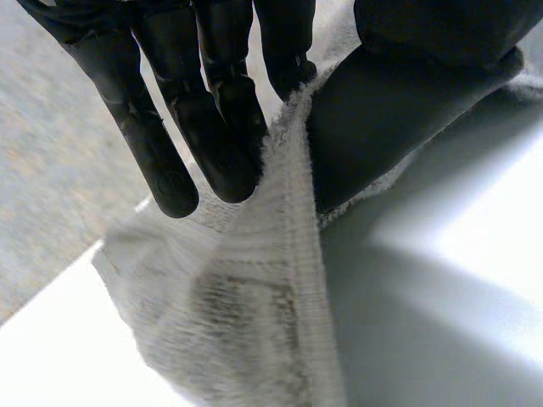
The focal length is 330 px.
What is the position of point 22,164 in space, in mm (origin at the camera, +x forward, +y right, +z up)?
(466, -353, 60)

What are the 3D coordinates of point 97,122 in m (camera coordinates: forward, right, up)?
(0.501, -0.264, 0.127)

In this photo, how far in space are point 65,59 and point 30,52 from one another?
1.61 inches

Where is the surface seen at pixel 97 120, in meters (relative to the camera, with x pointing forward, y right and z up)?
(0.501, -0.264, 0.130)

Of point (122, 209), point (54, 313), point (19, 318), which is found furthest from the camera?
point (122, 209)

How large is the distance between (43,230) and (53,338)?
237mm

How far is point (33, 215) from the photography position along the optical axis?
1.581 ft

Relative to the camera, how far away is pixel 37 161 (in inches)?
18.64

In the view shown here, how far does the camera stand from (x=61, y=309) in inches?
14.56

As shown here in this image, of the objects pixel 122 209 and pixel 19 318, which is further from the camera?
pixel 122 209

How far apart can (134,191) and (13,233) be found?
173mm

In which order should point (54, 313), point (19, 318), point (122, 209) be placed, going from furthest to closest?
point (122, 209)
point (19, 318)
point (54, 313)

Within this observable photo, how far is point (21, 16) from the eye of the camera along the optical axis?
1.439 feet

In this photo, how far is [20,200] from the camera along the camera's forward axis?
0.47 metres

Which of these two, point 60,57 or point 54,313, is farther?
point 60,57

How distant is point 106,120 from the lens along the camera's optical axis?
506 millimetres

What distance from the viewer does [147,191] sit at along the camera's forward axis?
551mm

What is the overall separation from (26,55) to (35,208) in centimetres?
21.1

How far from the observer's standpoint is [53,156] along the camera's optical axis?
481 millimetres

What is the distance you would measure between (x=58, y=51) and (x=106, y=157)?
6.18 inches

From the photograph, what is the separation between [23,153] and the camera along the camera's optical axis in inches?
18.27

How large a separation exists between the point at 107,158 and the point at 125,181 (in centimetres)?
4.5
